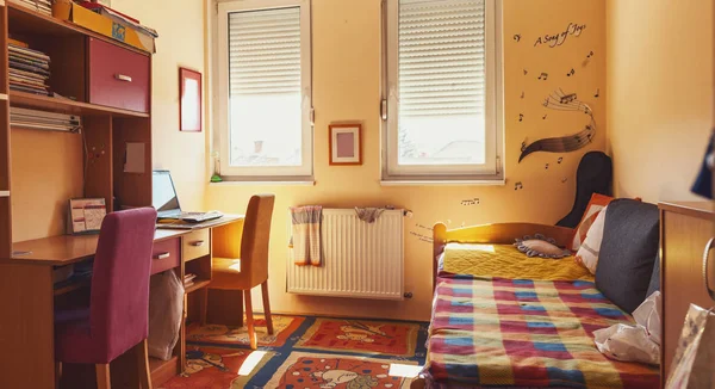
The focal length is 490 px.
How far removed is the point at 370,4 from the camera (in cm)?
346

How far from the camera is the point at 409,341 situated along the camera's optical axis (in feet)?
10.0

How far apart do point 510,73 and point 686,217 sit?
7.69 ft

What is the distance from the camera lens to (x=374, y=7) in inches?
136

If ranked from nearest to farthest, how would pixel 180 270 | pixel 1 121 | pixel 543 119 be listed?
pixel 1 121, pixel 180 270, pixel 543 119

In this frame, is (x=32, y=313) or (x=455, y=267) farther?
(x=455, y=267)

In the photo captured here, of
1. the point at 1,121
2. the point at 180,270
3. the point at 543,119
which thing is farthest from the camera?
the point at 543,119

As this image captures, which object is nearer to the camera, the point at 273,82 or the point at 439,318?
the point at 439,318

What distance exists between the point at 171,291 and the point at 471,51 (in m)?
2.44

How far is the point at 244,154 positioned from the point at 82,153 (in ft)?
4.49

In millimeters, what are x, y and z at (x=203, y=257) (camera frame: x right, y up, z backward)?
(-896, -363, -2850)

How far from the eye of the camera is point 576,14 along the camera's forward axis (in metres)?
3.18

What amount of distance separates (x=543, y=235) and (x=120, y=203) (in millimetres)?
2483

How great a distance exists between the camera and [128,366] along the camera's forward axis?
2.39m

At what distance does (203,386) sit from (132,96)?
59.0 inches

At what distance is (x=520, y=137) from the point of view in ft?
10.7

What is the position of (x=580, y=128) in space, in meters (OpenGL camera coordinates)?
(1.44, 0.43, -3.17)

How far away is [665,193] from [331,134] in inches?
82.6

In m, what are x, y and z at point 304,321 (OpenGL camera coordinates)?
(-0.37, -0.90, -3.46)

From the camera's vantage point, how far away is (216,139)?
3807 mm

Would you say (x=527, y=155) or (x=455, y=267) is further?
(x=527, y=155)

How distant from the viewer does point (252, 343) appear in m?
2.92

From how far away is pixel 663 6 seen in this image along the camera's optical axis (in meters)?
2.22
